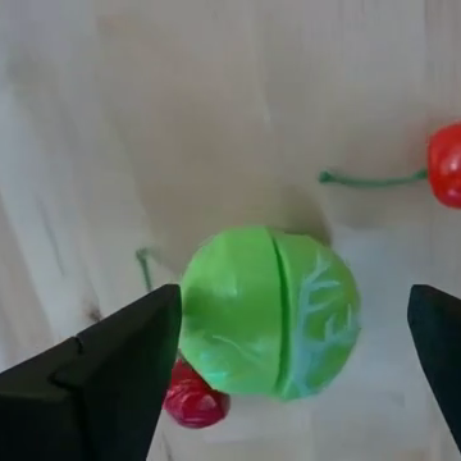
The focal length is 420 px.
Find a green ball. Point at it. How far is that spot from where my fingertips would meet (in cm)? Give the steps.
Where the fingertips would meet: pixel (305, 306), depth: about 11.0 cm
Green ball: pixel (270, 327), depth: about 10.0 cm
Forward = object depth - fingertip depth = 10.0 - 11.0 = -1.0 cm
Right of the fingertips: about -0.9 cm
Down from the fingertips: about 0.3 cm
Total distance = sqrt(forward^2 + right^2 + down^2) = sqrt((-1.0)^2 + (-0.9)^2 + 0.3^2) = 1.4 cm
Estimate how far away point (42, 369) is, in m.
0.062
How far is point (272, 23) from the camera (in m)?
0.111
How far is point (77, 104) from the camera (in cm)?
11.8
